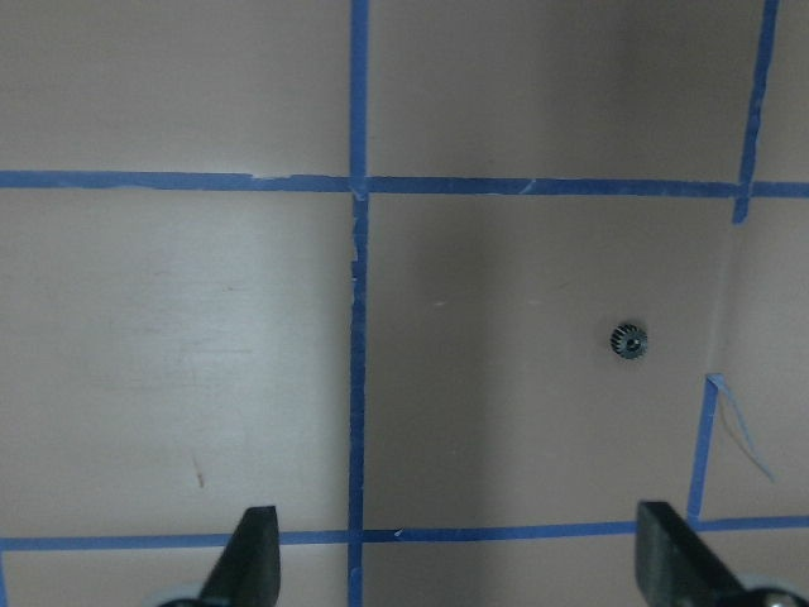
The side-to-side move that centers the gripper on the small dark bearing gear is 0.13 m to the right.
